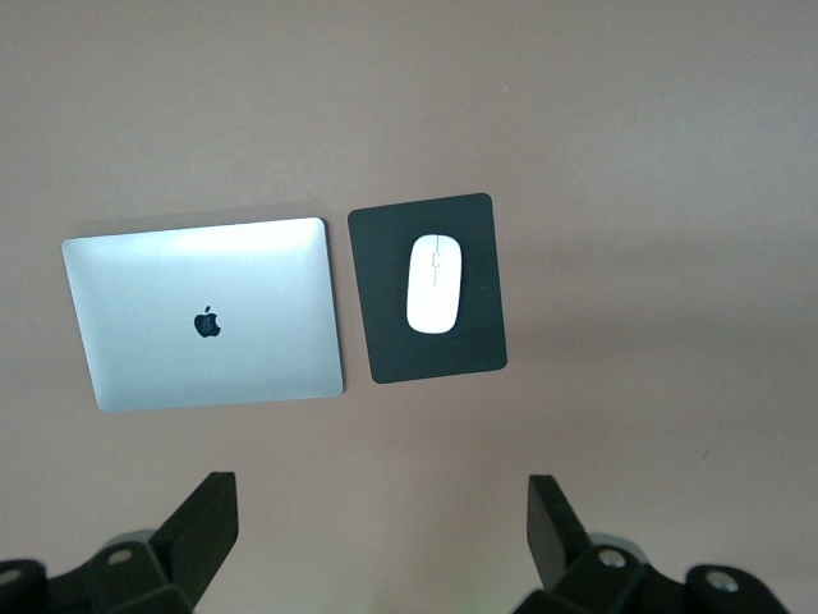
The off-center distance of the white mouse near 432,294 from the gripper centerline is 0.031 m to the right.
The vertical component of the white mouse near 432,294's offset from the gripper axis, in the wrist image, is 0.048 m up.
